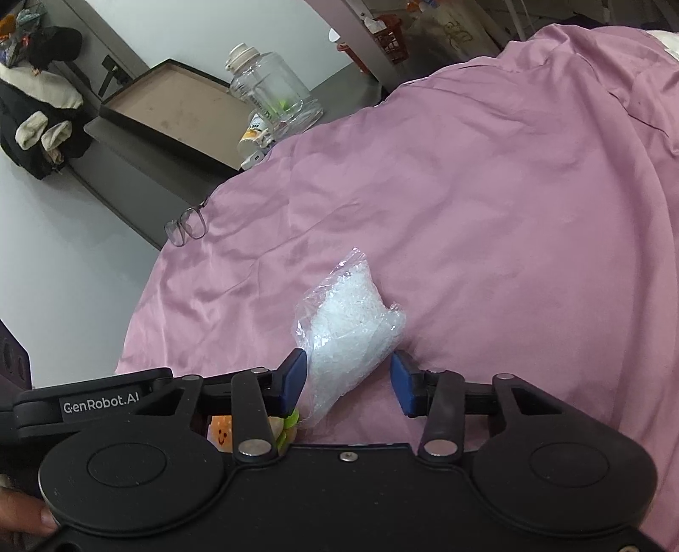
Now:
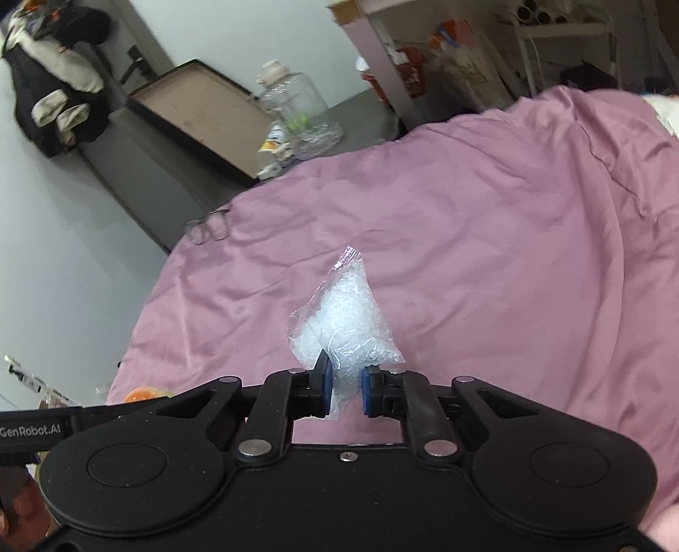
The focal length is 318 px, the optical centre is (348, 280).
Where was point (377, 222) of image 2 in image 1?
[351, 195]
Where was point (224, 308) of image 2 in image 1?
[198, 312]
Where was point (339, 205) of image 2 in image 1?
[311, 182]
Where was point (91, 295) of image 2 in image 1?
[97, 309]
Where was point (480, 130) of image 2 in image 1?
[466, 78]
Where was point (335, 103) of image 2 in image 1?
[317, 84]
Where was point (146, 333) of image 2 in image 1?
[133, 345]
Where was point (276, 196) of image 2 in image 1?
[251, 184]
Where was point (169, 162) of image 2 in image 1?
[148, 165]
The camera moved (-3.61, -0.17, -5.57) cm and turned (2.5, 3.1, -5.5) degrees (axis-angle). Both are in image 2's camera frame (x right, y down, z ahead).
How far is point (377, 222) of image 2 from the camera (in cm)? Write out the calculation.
Match in image 1: (351, 195)
Lens distortion: small
Corrected for the turn = (351, 195) rotated by (-2.5, -3.1, 5.5) degrees = (341, 210)
Parallax in x = 341 − 377 = -36 px
Pixels from centre = 341 − 348 = -7 px
Depth = (focal length × move right − pixels from centre × move ahead) / parallax = (318 × (-3.61) − (-7) × (-5.57)) / (-36) = (-1147.98 − 38.99) / (-36) = -1186.97 / (-36) = 33.0 cm
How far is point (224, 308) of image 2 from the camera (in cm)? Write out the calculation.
Match in image 1: (198, 312)
Lens distortion: too large to triangulate
Estimated depth ≈ 37.4 cm
